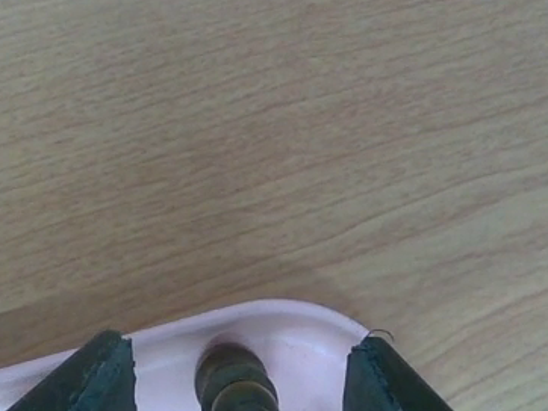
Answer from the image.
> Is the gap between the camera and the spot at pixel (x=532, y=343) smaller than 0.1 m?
no
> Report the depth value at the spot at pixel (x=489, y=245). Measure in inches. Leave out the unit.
6.2
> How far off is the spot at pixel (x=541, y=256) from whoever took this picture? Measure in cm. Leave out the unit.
15.8
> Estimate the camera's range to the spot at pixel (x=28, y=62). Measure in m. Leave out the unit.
0.142
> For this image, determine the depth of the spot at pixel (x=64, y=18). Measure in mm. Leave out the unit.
144
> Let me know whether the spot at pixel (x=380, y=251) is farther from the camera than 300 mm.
no
